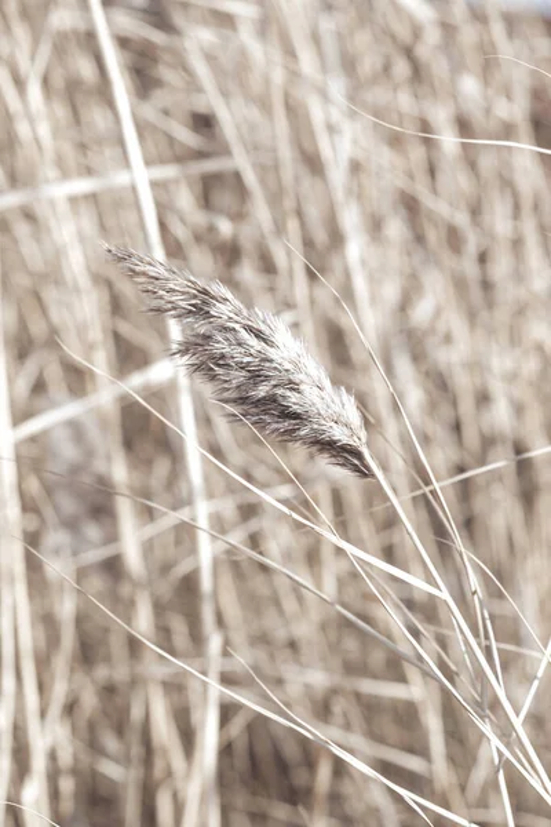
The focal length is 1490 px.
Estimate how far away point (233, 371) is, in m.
0.770
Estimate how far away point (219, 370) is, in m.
0.772
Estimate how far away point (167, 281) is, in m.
0.759
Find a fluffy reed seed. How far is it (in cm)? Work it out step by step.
Position in the image: (252, 363)
Edge pixels: (106, 247), (371, 473)
Span in pixels = sqrt((371 - 106)**2 + (473 - 247)**2) = 348 px
Actual span ~ 18.0 cm
Distance = focal length * actual span / span in pixels = 1490 * 18.0 / 348 = 77.1 cm
